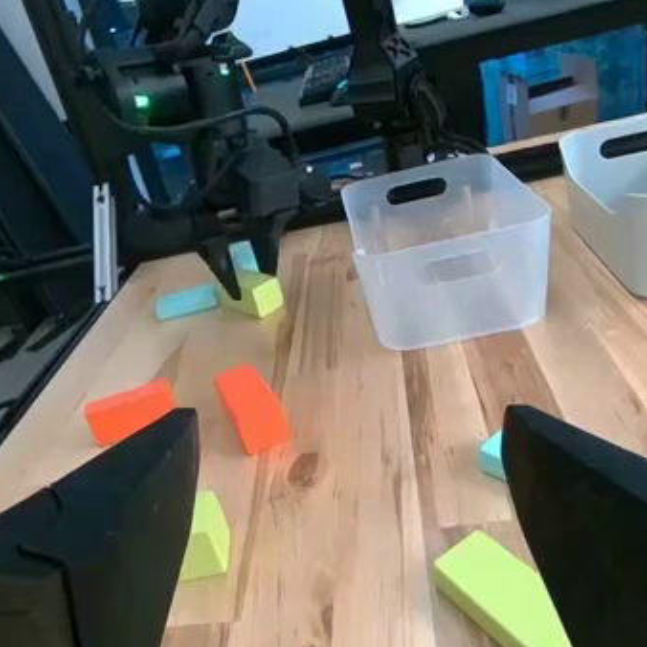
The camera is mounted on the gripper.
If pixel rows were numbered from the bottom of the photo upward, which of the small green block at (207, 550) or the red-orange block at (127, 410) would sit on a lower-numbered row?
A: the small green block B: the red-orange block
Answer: A
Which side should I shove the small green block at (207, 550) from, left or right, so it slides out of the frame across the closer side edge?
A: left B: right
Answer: B
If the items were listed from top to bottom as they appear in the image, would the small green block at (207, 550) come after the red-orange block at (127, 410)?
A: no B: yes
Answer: B
